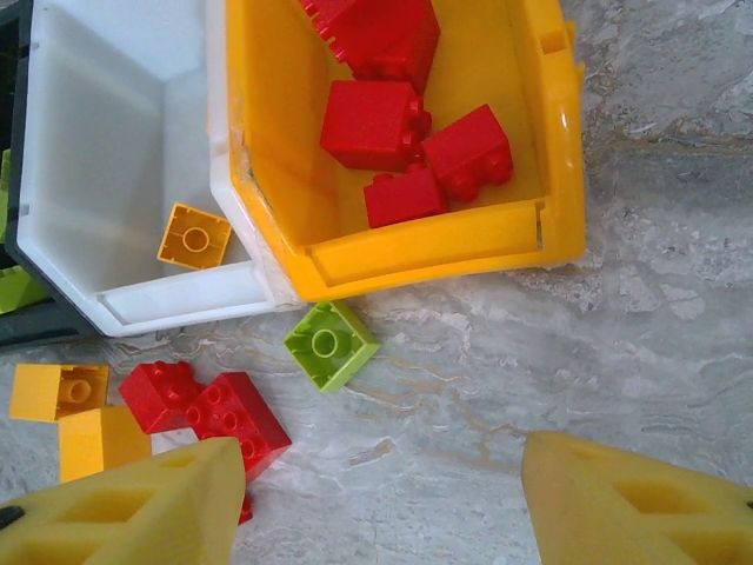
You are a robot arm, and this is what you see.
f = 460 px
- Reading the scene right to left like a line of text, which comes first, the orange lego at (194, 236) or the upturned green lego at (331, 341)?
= the upturned green lego
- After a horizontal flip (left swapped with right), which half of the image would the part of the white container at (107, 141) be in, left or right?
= right
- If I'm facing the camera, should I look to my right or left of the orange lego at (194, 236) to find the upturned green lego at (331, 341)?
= left
